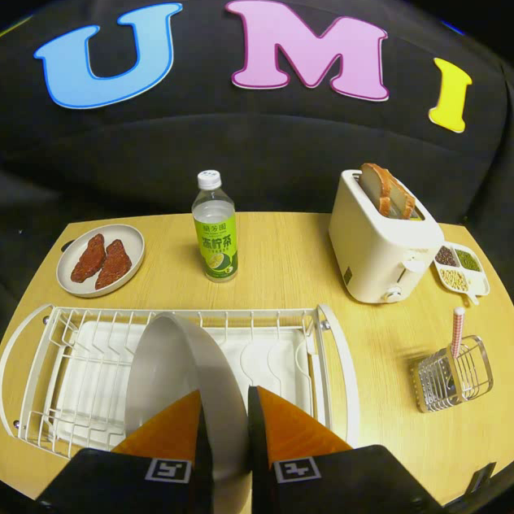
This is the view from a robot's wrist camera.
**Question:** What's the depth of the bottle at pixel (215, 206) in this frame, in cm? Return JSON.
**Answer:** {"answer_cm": 34.7}

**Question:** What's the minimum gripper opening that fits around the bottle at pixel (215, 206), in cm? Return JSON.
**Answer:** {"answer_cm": 5.8}

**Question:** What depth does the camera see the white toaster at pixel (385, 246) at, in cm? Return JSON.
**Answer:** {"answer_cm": 31.2}

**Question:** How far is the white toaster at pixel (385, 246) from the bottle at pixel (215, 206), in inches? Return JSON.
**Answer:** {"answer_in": 9.4}

